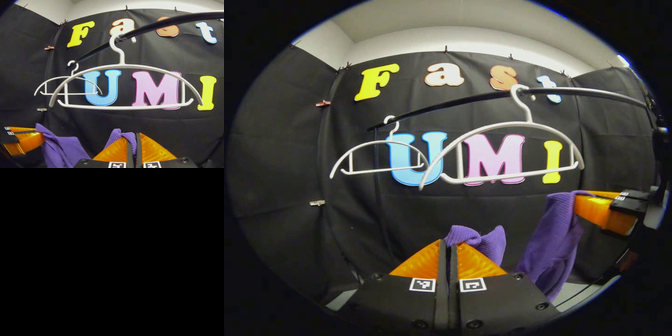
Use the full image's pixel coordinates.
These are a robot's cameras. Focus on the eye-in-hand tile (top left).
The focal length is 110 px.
**Question:** depth from camera for the black rail at (192,18)
[A] 50 mm
[B] 89 mm
**Answer:** [B] 89 mm

**Question:** distance camera pixel (221,109)
[A] 966 mm
[B] 1966 mm
[C] 234 mm
[D] 475 mm
**Answer:** [D] 475 mm

**Question:** How far apart are pixel (164,93) and the black rail at (192,18) in real space, point to point?
[A] 606 mm
[B] 1179 mm
[C] 2293 mm
**Answer:** [A] 606 mm

**Question:** Quick one: depth of pixel (164,93)?
[A] 621 mm
[B] 203 mm
[C] 116 mm
[D] 355 mm
**Answer:** [A] 621 mm

**Question:** nearer the camera? pixel (155,96) or pixel (81,96)
[A] pixel (81,96)
[B] pixel (155,96)
**Answer:** [B] pixel (155,96)

**Question:** what depth is pixel (175,14) at
[A] 344 mm
[B] 626 mm
[C] 189 mm
**Answer:** [B] 626 mm

**Question:** What's the 3D distance pixel (221,109) to pixel (81,96)?
[A] 1182 mm
[B] 804 mm
**Answer:** [A] 1182 mm

**Question:** If I drew a straight line from pixel (174,92) to pixel (167,45), how long would it be?
[A] 786 mm
[B] 554 mm
[C] 391 mm
[D] 1113 mm
**Answer:** [C] 391 mm

